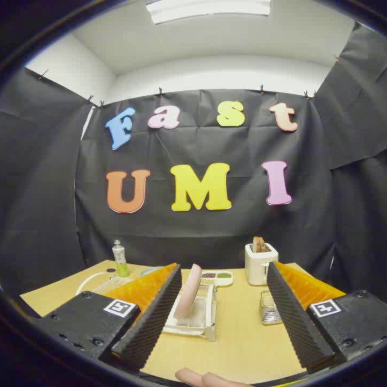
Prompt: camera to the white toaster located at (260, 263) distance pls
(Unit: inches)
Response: 23.4 inches

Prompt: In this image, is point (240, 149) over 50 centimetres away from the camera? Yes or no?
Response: yes

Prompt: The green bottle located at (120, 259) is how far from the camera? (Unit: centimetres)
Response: 71.9 centimetres

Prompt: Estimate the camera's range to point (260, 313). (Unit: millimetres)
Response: 382 millimetres

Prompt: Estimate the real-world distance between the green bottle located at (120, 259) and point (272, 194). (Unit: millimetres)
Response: 931 millimetres

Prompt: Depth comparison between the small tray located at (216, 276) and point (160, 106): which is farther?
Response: point (160, 106)

